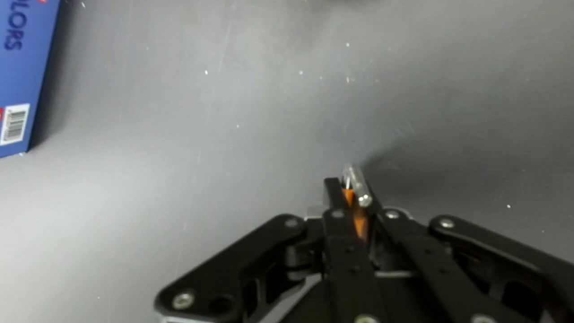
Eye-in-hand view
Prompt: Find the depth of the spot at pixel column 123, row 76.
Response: It's roughly 8.6 in from the lens.

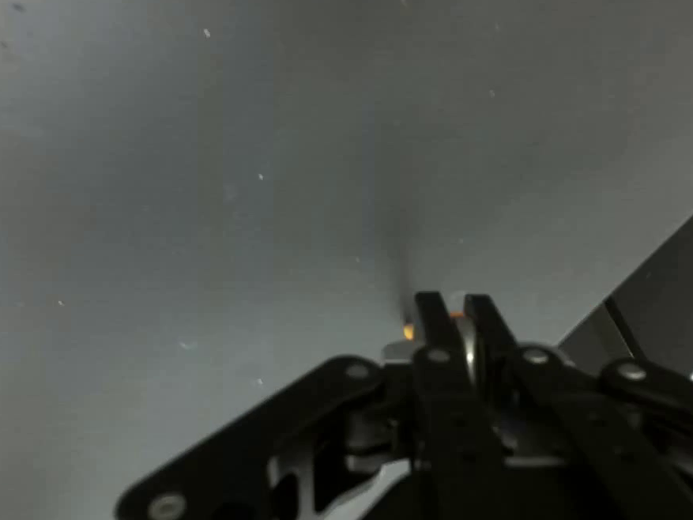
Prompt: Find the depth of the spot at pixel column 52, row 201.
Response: It's roughly 7.9 in from the lens.

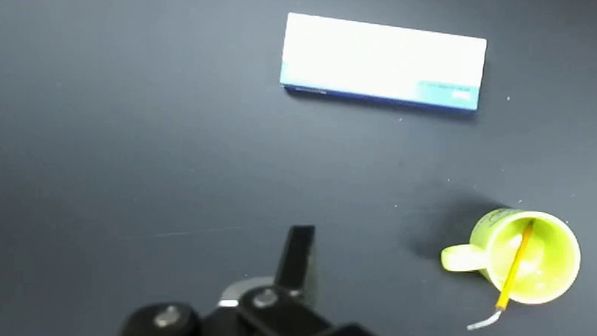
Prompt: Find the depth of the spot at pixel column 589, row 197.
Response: It's roughly 22.5 in from the lens.

